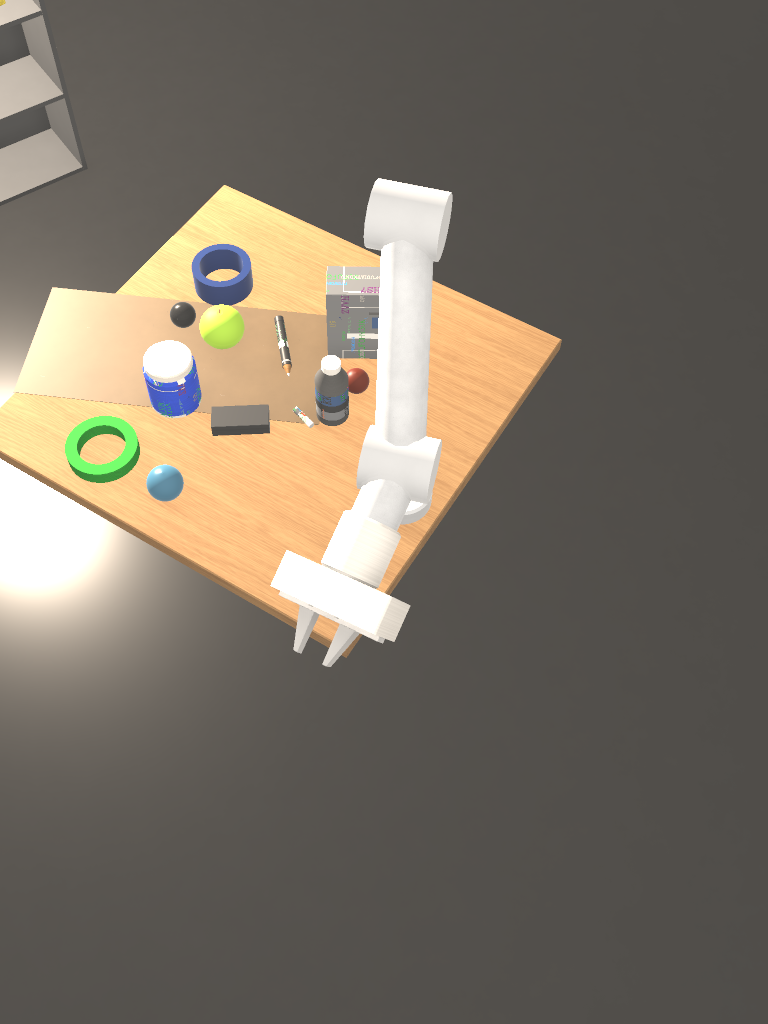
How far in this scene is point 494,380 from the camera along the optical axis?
1.880m

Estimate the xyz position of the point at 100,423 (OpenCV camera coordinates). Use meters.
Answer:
(-0.452, -0.141, 1.788)

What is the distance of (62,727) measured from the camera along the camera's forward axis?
2205mm

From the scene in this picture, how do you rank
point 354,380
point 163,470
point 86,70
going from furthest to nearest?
point 86,70
point 354,380
point 163,470

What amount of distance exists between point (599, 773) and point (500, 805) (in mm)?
206

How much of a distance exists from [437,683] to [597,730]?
33.0 cm

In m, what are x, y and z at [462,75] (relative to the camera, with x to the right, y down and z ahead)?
(0.231, -1.282, 3.291)

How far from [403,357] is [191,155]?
2.134 m

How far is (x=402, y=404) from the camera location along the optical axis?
47.33 inches

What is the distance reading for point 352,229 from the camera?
294.7 centimetres

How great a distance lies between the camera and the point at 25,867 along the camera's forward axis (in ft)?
6.761

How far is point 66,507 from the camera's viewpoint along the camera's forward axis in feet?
8.120

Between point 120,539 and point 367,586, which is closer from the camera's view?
point 367,586

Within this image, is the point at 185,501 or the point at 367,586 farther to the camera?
the point at 185,501

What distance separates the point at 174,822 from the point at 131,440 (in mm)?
775

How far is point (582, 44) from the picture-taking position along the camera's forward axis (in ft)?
11.086

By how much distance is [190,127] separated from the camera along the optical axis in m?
3.148
